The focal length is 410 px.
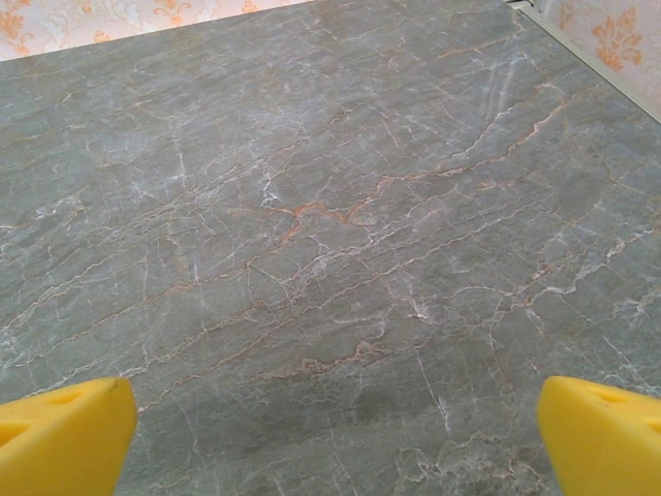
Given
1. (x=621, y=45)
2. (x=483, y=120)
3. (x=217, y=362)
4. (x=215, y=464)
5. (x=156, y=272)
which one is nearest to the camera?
(x=215, y=464)

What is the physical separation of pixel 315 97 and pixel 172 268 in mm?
152

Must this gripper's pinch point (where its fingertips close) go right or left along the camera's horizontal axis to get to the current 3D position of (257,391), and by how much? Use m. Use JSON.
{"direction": "left", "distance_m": 0.030}

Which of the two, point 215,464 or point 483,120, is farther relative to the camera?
point 483,120

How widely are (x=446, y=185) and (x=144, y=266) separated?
0.160 meters

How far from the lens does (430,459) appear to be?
0.448 feet

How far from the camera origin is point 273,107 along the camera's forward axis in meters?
0.273

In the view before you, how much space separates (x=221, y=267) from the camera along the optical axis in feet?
0.639

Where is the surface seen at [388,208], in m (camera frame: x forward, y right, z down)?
(0.208, 0.028, -0.019)

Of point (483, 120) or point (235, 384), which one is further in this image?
point (483, 120)

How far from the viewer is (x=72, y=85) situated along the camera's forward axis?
0.319 metres

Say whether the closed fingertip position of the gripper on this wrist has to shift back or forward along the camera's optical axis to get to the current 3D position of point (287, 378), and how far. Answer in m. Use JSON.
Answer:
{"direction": "forward", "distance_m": 0.065}

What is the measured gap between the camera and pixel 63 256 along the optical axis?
0.208 meters

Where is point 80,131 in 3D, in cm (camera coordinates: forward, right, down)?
(27.7, -17.7, -7.8)

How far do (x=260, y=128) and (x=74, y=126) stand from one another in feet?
0.450

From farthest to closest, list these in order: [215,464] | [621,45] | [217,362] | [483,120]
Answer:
1. [621,45]
2. [483,120]
3. [217,362]
4. [215,464]

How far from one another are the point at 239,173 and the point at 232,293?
8.2 centimetres

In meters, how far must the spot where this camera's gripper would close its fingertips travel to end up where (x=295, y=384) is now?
0.068

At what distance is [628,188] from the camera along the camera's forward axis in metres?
0.201

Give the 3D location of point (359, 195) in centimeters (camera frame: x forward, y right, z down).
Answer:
(21.5, 1.3, -2.6)

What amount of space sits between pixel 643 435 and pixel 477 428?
8.3cm

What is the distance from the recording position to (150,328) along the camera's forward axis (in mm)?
178

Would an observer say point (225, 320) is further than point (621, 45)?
No

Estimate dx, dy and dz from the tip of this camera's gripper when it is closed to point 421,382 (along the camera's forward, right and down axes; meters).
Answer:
(0.059, 0.033, 0.017)

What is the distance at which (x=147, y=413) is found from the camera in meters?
0.155

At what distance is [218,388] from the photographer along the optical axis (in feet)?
0.520

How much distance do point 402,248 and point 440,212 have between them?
1.19 inches
